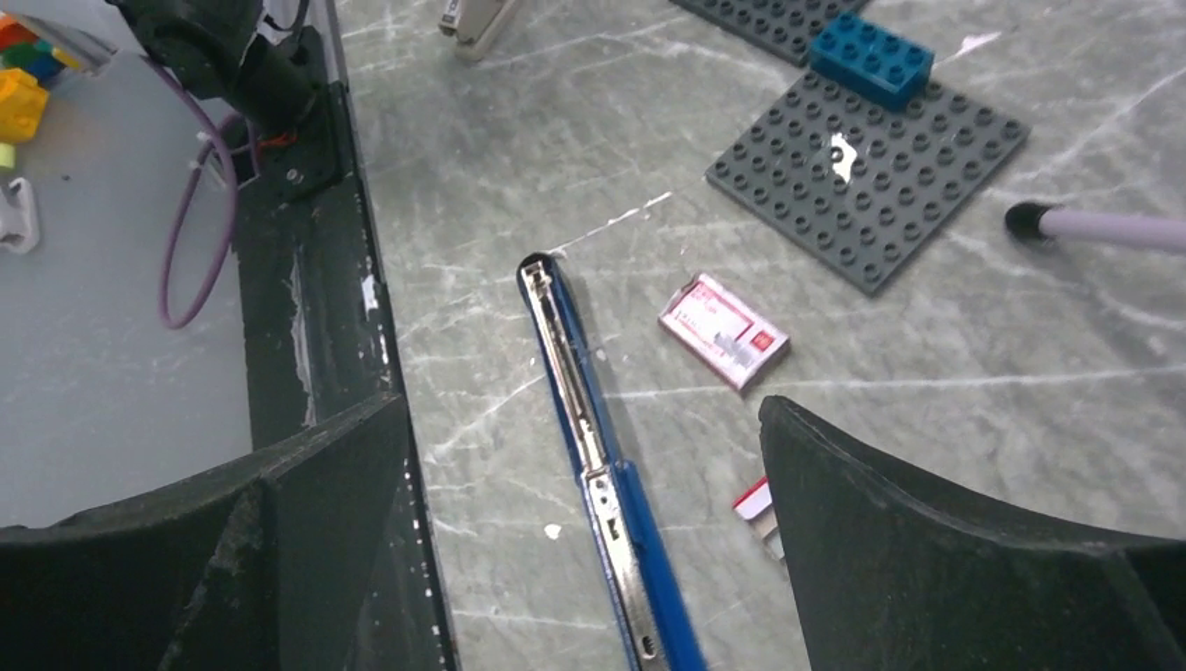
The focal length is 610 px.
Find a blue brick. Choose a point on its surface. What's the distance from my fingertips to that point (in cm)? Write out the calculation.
Where the fingertips would meet: at (580, 409), depth ≈ 14.9 cm
Blue brick: at (862, 56), depth ≈ 35.5 cm
Forward = object depth - fingertip depth = 35.5 - 14.9 = 20.6 cm
Right of the fingertips ≈ 15.8 cm
Down from the fingertips ≈ -18.1 cm
Straight-line distance = √(forward² + right² + down²) = √(20.6² + 15.8² + (-18.1)²) = 31.6 cm
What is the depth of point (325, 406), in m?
0.423
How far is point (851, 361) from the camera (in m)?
0.326
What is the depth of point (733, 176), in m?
0.373
